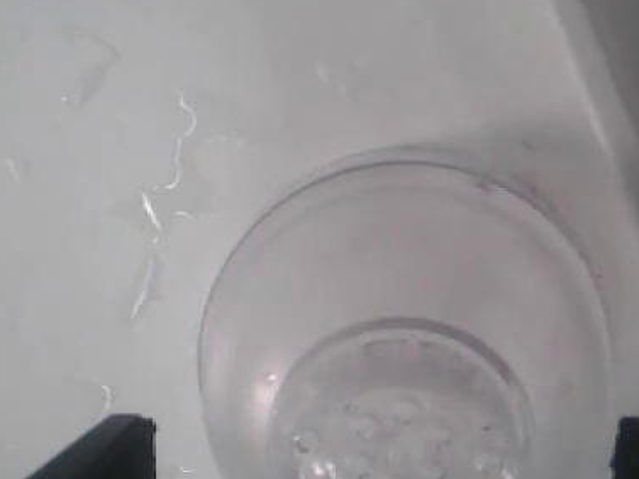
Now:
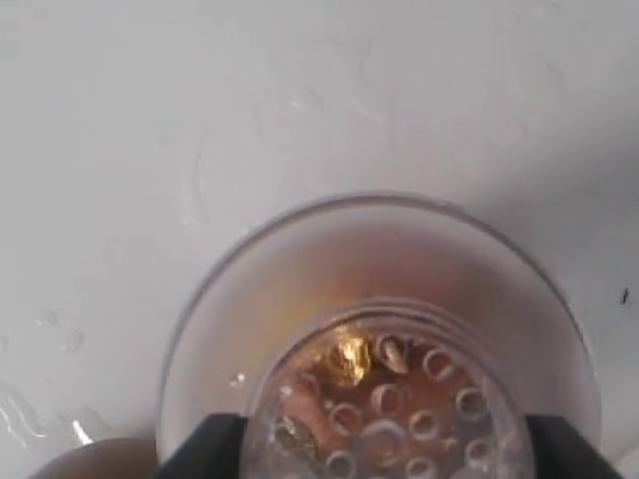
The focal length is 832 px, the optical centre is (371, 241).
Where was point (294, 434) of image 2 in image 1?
moved
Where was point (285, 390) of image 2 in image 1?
moved
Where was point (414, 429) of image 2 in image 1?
moved
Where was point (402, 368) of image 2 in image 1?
moved
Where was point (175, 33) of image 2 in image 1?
out of view
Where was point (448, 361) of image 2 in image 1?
moved
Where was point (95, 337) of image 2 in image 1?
out of view
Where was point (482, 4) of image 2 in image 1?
out of view
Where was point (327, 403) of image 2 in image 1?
moved
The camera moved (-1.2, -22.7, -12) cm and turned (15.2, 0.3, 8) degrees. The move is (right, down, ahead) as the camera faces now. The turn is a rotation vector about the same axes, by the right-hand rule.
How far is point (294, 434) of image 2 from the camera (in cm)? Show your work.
In image 1: it moved, so can't triangulate
Depth by eye: about 11.5 cm
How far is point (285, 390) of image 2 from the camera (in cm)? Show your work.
In image 1: it moved, so can't triangulate
Depth by eye: about 11.5 cm
